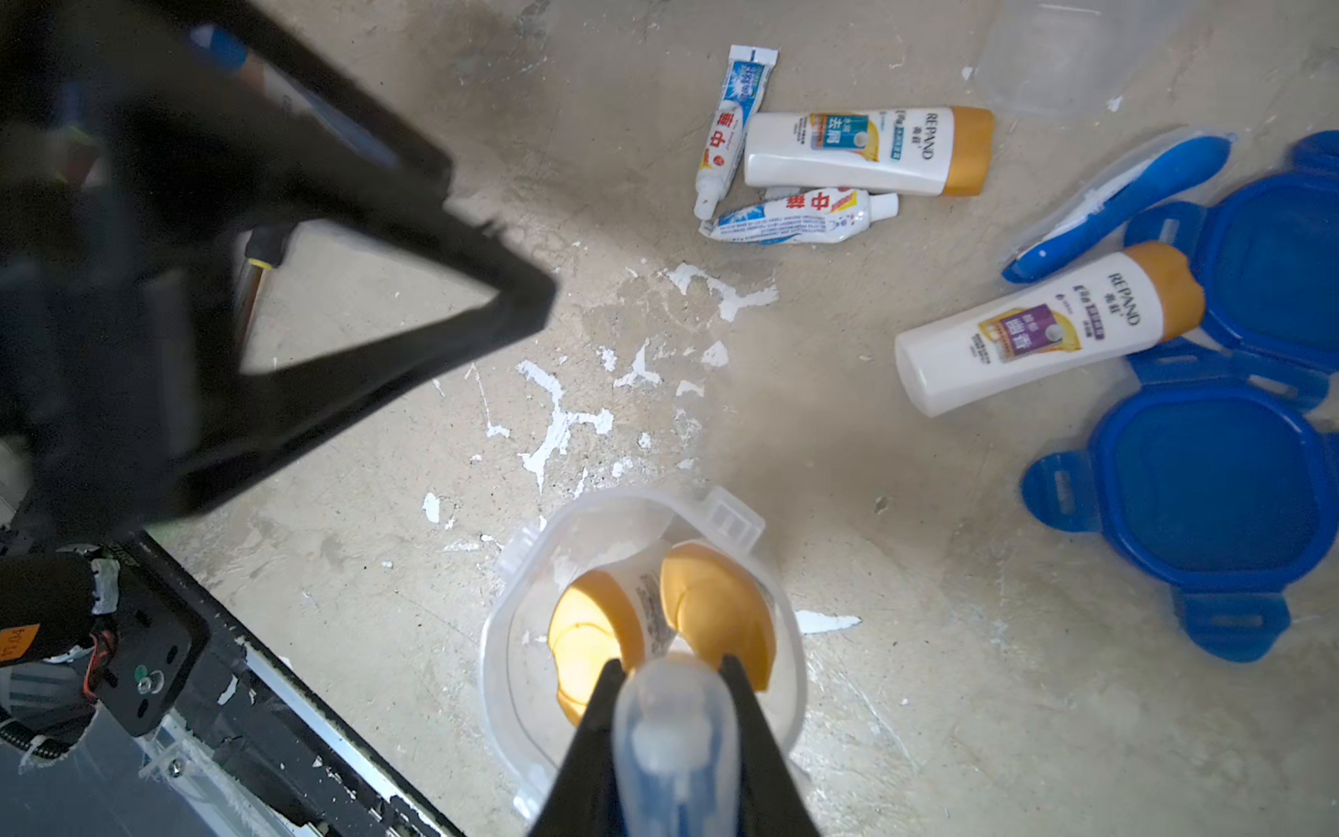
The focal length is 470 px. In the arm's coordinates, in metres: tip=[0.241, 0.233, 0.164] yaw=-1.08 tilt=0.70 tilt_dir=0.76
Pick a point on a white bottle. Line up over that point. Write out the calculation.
White bottle: pixel (1123, 303)
Where the gripper would land: (668, 685)
Error right in the image ≈ 0.172 m
Error up in the image ≈ 0.118 m
Image right, in the arm's axes = (cos(yaw), sin(yaw)) = (cos(-1.08), sin(-1.08)) = (0.471, -0.882)
Image up, in the arm's axes = (-sin(yaw), cos(yaw)) = (0.882, 0.471)
Move = error right · image right + error up · image up = 0.172 · (0.471, -0.882) + 0.118 · (0.882, 0.471) = (0.185, -0.096) m
Goal = tip + move = (0.241, 0.233) + (0.185, -0.096) = (0.426, 0.137) m
Distance to move = √(0.185² + (-0.096)²) = 0.208 m
Lined up before the move (within 0.02 m)? 0.208 ≥ 0.02, so no
